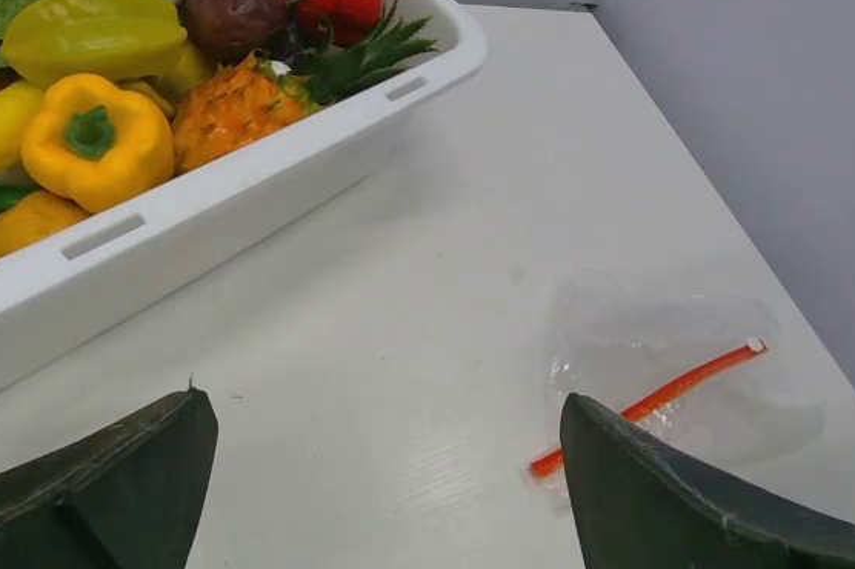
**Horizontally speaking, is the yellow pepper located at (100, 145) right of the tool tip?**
No.

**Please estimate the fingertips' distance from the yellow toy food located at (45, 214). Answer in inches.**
12.1 inches.

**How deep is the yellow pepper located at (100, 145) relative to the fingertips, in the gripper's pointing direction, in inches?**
8.8 inches.

